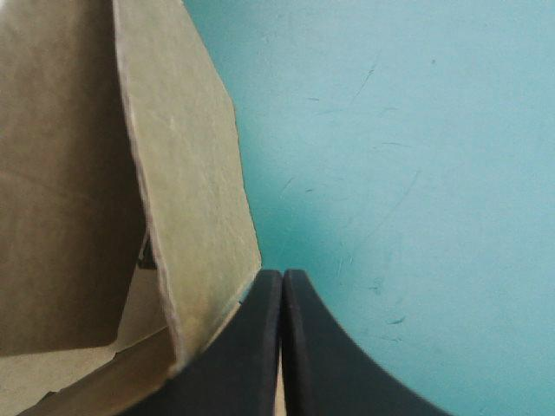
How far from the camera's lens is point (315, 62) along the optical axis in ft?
0.847

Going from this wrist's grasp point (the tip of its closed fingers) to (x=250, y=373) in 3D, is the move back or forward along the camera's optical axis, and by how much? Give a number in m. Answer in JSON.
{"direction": "back", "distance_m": 0.051}

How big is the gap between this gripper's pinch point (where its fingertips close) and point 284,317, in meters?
0.022

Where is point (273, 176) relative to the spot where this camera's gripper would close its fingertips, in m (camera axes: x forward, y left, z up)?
(0.135, 0.003, 0.039)

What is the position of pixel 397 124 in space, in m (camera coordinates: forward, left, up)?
(0.255, -0.072, 0.038)

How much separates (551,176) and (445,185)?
2.36 inches

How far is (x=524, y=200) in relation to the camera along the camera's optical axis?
0.250 m

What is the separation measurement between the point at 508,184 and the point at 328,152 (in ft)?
0.346

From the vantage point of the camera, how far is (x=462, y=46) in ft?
0.833

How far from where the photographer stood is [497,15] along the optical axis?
25.3 cm

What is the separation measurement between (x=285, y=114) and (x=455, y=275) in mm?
137

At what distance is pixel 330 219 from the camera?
0.837 feet

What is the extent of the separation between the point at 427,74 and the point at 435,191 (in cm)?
6.9

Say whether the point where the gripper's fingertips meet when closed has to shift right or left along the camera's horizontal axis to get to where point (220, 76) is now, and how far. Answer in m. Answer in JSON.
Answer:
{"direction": "left", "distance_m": 0.035}

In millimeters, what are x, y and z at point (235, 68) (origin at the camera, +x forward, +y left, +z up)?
(260, 25, 73)

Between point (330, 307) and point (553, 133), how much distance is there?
164mm

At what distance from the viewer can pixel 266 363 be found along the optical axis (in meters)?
0.074

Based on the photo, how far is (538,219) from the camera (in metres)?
0.249

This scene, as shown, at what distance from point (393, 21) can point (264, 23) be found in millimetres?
76

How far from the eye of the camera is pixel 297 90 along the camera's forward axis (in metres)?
0.258

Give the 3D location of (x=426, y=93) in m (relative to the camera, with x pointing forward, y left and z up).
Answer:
(0.255, -0.088, 0.056)

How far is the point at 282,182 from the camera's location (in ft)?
0.844
